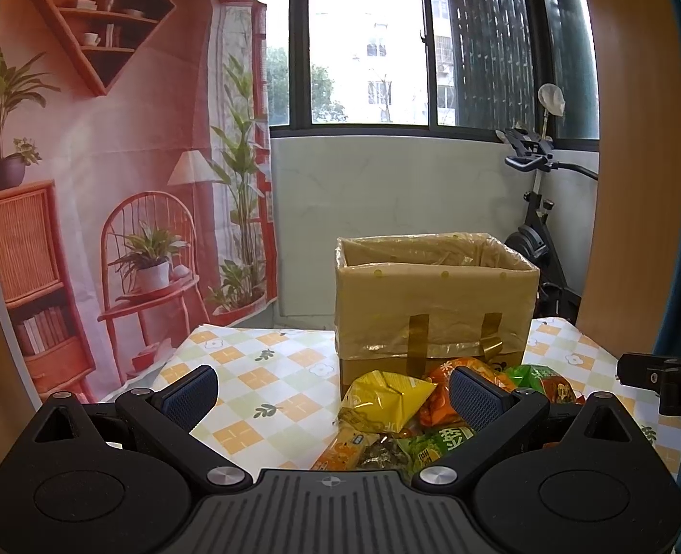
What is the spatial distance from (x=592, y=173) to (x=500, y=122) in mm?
762

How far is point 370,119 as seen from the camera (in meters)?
1.841

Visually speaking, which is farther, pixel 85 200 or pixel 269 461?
pixel 85 200

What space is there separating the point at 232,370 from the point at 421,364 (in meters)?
0.336

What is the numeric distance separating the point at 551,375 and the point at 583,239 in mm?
1312

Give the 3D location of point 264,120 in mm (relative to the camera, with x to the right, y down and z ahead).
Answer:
(-342, -706, 1491)

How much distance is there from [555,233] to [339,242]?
1.524 m

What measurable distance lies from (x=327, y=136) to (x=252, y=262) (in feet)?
2.444

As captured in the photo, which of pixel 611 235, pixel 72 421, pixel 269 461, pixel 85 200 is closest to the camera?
pixel 72 421

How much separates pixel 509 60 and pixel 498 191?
85.6cm

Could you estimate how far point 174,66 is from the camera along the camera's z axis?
3.275 feet

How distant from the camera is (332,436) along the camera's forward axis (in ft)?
1.506

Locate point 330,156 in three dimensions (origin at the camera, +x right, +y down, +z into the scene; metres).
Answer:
(-0.049, -0.611, 1.760)

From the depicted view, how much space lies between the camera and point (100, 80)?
763mm

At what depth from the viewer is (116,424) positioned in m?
0.078

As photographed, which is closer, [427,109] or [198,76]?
[198,76]

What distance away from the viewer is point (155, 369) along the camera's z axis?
111.1 cm

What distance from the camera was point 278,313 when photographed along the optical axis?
1.895 m

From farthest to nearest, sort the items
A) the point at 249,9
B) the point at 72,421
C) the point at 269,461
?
the point at 249,9 → the point at 269,461 → the point at 72,421

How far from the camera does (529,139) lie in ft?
4.759

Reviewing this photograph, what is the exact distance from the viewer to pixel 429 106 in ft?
5.909

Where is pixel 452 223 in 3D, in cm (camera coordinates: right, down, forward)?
(59.7, -28.6, 185.2)
